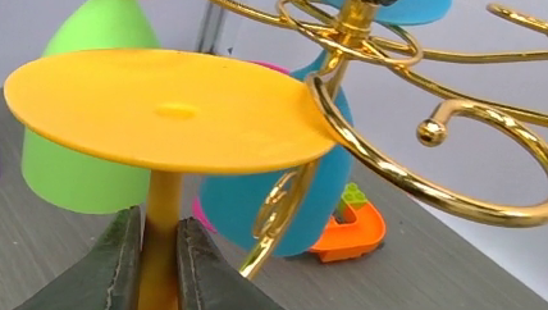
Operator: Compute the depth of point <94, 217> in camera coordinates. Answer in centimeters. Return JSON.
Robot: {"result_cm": 54.4}
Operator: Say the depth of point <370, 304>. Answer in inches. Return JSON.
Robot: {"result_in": 22.6}
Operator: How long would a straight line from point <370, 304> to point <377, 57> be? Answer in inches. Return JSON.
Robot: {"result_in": 16.2}
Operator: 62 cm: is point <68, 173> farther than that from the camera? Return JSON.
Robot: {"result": false}
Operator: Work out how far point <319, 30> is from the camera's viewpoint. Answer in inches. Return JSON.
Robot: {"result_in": 8.4}
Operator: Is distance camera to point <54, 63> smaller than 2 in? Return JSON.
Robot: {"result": false}
